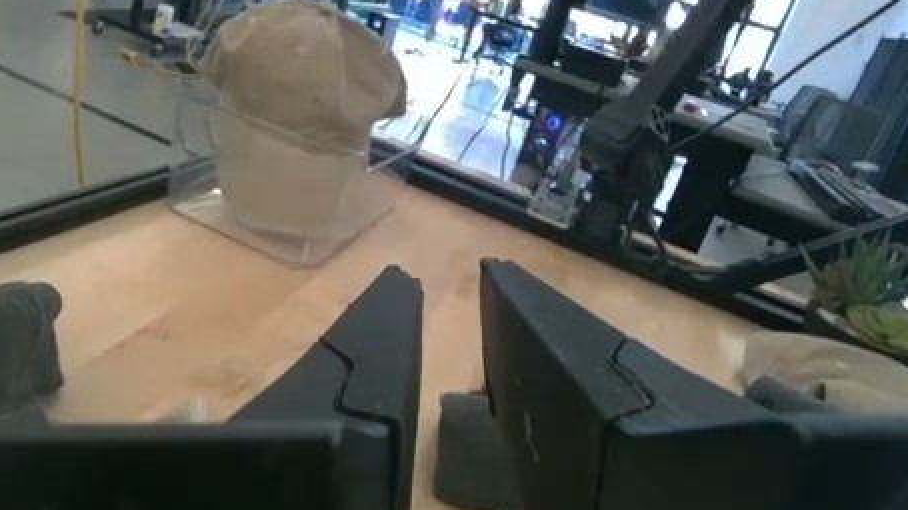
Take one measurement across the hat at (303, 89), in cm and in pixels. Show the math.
True span: about 19.6 cm
Endpoints: (303, 1), (303, 237)
Span in the image = 237 - 1 = 236 px
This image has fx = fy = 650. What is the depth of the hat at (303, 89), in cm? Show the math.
Distance = focal length * true span / span in the image = 650 * 19.6 / 236 = 54.0 cm
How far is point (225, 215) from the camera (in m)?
0.553
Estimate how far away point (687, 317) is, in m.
0.654
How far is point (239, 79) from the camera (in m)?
0.542
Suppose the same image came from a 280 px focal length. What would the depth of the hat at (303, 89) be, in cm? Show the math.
Distance = focal length * true span / span in the image = 280 * 19.6 / 236 = 23.3 cm
